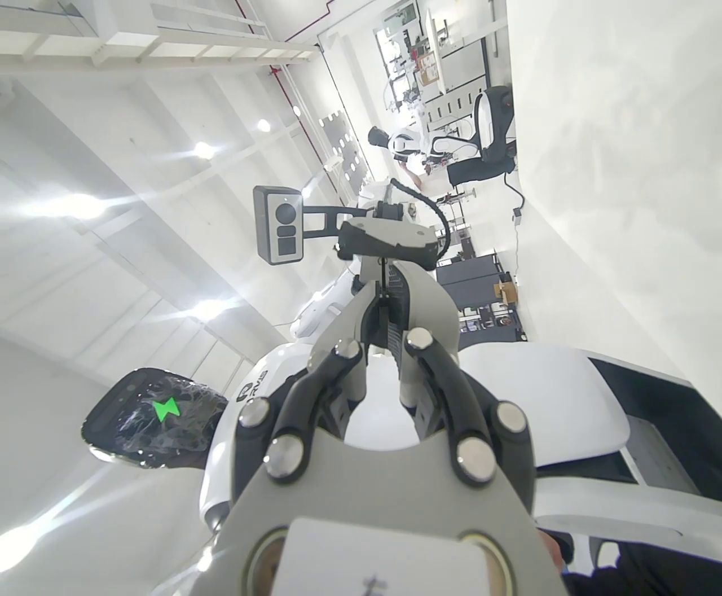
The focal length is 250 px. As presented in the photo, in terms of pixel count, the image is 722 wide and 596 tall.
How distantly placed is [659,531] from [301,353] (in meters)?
0.55

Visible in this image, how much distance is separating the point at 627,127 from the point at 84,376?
4910 mm

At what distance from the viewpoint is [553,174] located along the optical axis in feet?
1.27

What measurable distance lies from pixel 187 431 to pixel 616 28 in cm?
79.7

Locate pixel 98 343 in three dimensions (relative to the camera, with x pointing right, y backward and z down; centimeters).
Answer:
(-356.6, -316.1, 81.8)

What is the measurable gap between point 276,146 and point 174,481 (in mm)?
6006

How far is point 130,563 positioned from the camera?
103.77 inches

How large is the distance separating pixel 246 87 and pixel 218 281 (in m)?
3.96

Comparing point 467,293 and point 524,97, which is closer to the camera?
point 524,97

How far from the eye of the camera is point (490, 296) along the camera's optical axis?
4.76 metres

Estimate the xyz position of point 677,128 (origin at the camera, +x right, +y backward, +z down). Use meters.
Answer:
(0.211, -0.179, -0.108)

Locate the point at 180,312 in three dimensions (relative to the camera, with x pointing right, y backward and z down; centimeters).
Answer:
(-318.5, -396.2, 53.7)

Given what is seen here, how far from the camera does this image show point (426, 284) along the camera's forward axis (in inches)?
4.28

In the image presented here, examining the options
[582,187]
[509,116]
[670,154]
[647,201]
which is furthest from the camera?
[509,116]

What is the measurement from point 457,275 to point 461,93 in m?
3.12

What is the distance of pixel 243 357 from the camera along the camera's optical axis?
4.70m

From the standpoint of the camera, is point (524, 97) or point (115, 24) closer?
point (524, 97)

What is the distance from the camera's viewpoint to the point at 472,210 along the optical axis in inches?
201.12

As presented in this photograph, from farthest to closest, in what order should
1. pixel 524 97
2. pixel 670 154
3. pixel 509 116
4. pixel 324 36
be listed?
pixel 324 36 > pixel 509 116 > pixel 524 97 > pixel 670 154

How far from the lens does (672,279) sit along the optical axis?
21.5 centimetres

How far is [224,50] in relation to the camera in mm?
4303

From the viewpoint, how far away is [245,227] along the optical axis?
15.507 ft

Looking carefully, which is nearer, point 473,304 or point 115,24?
point 115,24
